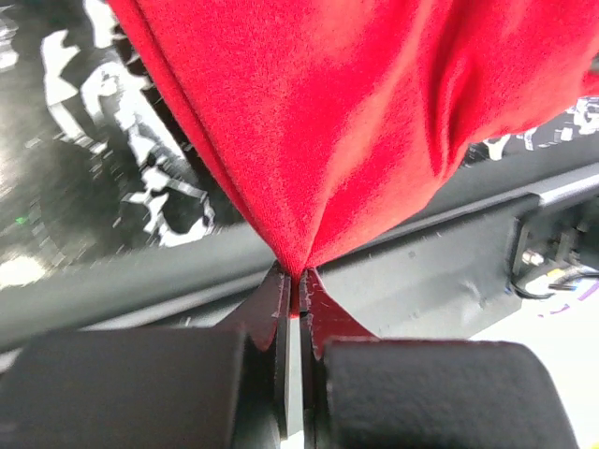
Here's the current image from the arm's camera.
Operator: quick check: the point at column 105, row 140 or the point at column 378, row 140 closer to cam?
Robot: The point at column 105, row 140
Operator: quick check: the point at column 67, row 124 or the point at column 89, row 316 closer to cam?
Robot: The point at column 67, row 124
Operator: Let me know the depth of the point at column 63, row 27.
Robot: About 11.9 centimetres
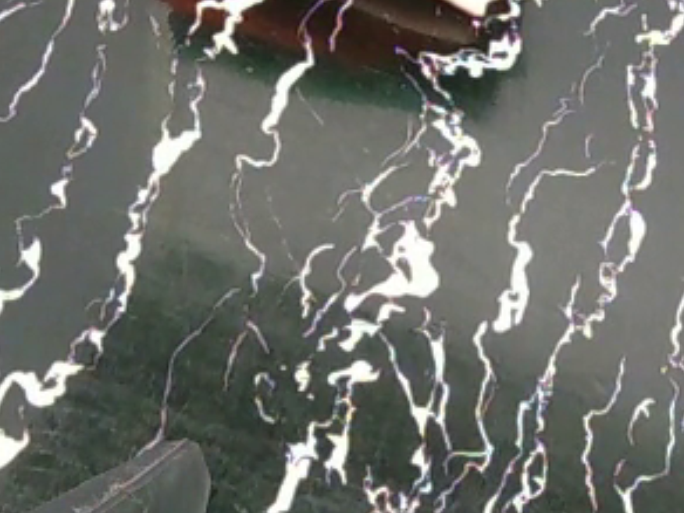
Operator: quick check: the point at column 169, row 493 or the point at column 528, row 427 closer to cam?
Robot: The point at column 169, row 493
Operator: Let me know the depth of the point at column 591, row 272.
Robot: About 46.6 centimetres
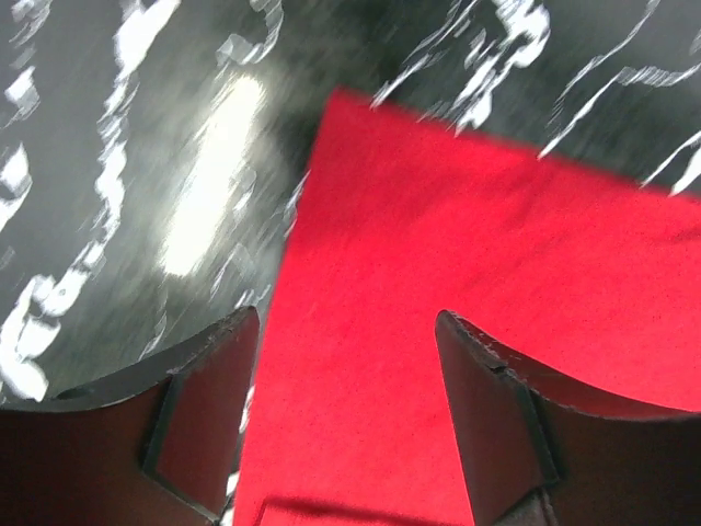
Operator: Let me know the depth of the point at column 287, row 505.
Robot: About 26.5 centimetres
